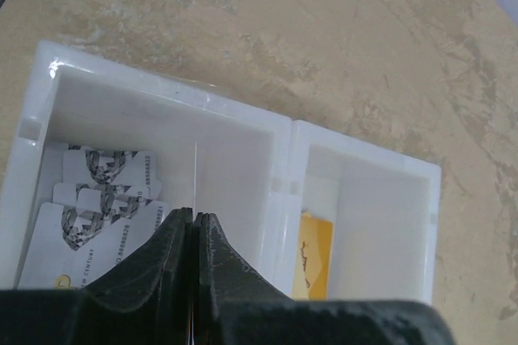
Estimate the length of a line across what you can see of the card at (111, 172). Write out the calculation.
Physical size ≈ 5.4 cm
Endpoints: (63, 170), (156, 175)
Size in the image = sqrt((156 - 63)^2 + (175 - 170)^2) = 93 px
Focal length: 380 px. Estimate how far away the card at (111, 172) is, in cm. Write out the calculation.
Distance from the camera = focal length * physical size / size in the image = 380 * 5.4 / 93 = 22.1 cm
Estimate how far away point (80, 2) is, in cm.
22.8
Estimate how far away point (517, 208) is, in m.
0.428
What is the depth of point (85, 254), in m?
0.211
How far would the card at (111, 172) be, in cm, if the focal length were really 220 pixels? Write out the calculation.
Distance from the camera = focal length * physical size / size in the image = 220 * 5.4 / 93 = 12.8 cm
